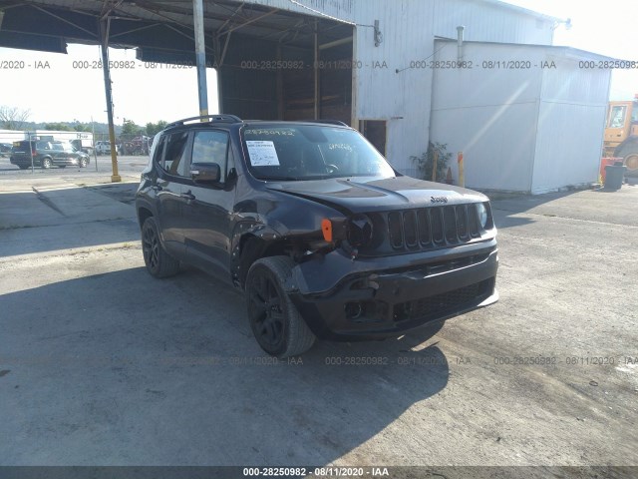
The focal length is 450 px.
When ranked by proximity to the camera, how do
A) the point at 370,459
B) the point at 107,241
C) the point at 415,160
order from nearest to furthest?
the point at 370,459
the point at 107,241
the point at 415,160

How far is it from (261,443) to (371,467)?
65cm

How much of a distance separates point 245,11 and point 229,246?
50.0ft

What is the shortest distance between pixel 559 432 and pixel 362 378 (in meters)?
1.32

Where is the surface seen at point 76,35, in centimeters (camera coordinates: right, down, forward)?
(-941, -790, 1755)

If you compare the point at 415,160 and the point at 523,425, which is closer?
the point at 523,425

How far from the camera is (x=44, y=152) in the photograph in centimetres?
2858

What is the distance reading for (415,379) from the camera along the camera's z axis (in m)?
3.37

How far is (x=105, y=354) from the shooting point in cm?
381

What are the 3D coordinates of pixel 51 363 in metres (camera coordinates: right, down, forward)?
(-2.17, 1.01, 3.67)

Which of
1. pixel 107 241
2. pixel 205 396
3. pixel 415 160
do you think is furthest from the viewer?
pixel 415 160

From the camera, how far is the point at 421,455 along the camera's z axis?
2566mm

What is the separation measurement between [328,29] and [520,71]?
25.3 feet

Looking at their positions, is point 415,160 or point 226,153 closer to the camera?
point 226,153

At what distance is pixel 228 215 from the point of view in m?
4.04

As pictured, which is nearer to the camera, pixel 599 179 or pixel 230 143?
pixel 230 143

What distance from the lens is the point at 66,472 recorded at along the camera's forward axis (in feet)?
8.05

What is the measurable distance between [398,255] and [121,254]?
18.6 ft

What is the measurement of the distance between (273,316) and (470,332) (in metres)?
1.86

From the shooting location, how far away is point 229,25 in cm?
1820

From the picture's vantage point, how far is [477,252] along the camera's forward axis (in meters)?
3.54

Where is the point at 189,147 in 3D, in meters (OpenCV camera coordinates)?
(-1.41, -1.01, 4.96)

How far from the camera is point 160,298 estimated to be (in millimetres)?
5199
